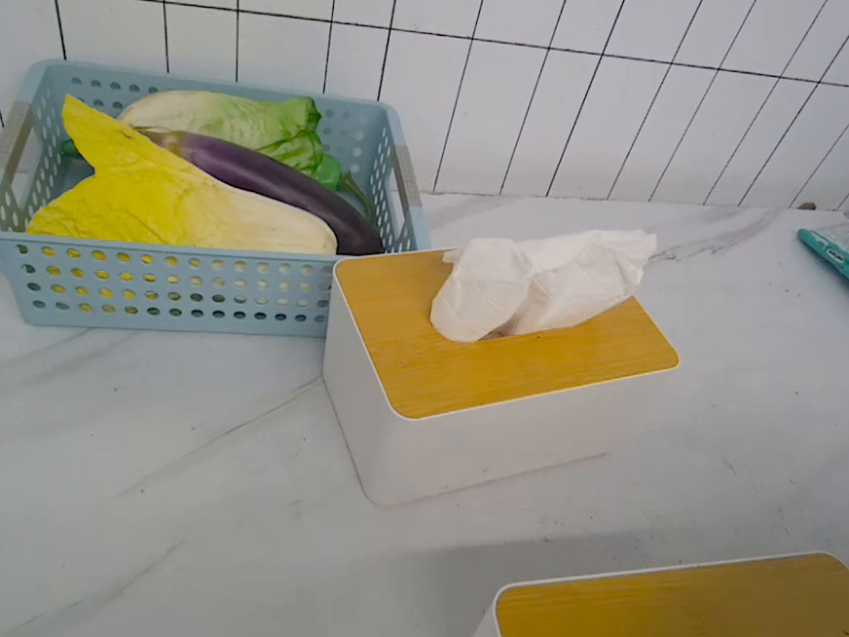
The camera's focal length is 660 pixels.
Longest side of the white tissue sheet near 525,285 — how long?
The true length of the white tissue sheet near 525,285, not its pixel size, is 12.0 cm.
